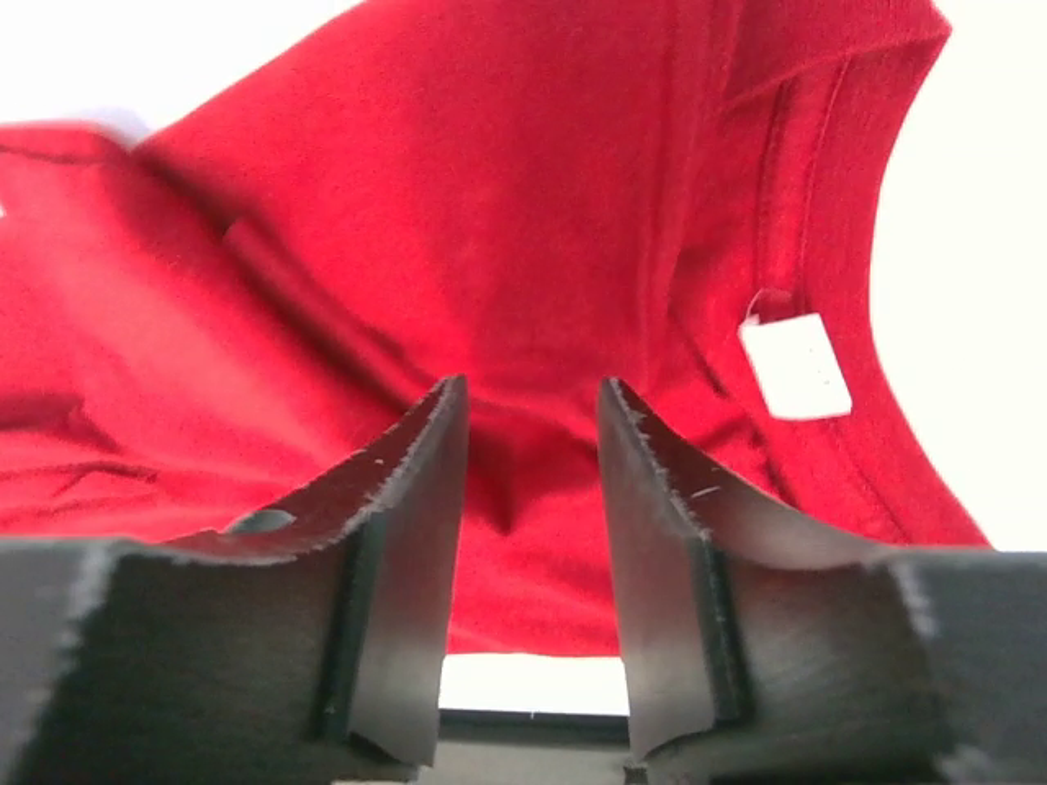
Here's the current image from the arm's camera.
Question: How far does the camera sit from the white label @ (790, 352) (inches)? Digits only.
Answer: 6.1

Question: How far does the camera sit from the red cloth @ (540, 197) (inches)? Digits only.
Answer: 6.1

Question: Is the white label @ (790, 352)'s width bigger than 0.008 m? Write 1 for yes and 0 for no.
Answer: 1

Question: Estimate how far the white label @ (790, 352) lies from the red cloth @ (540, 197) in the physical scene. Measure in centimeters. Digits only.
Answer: 7.2

